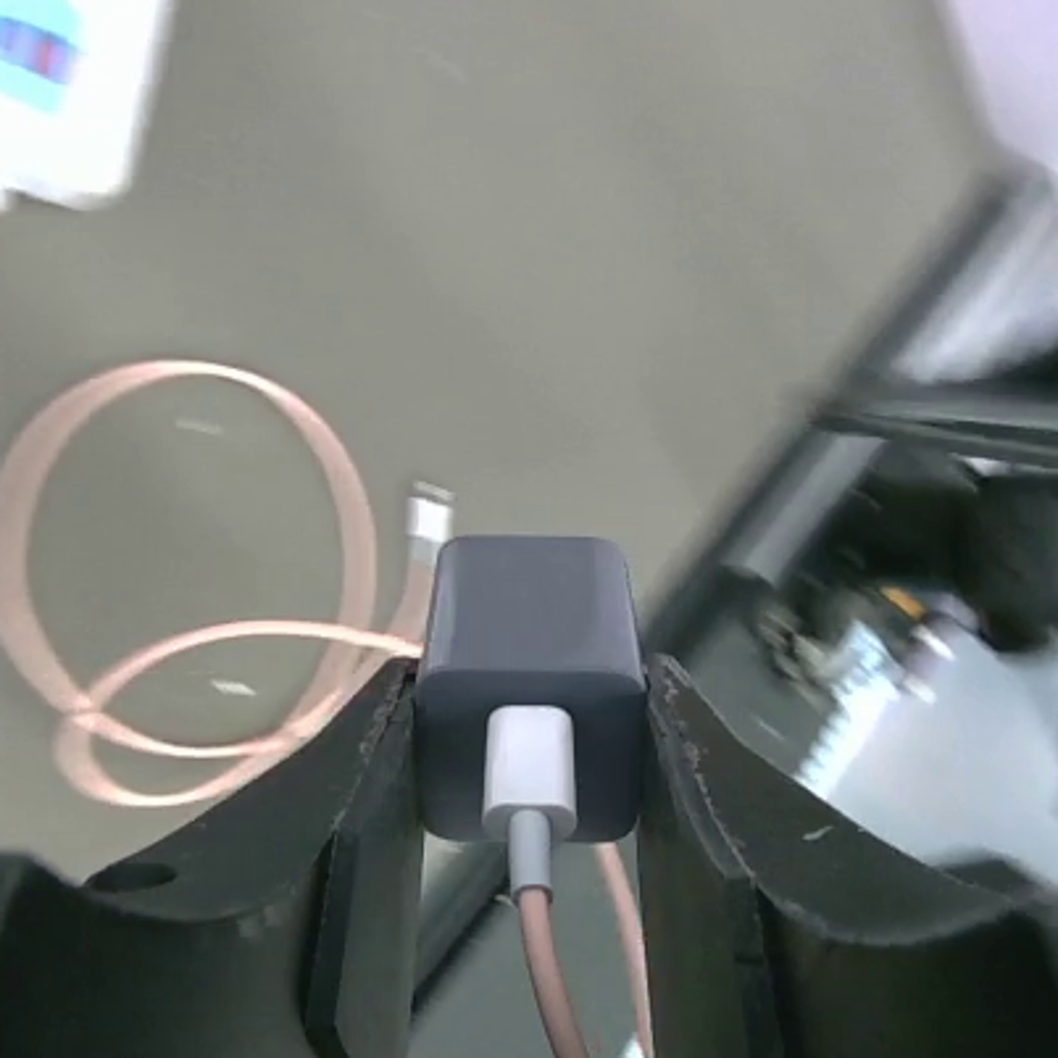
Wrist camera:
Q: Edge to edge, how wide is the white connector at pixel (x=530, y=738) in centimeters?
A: 1.1 cm
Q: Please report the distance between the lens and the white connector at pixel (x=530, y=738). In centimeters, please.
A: 12.5 cm
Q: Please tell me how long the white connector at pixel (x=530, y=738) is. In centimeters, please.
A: 2.2 cm
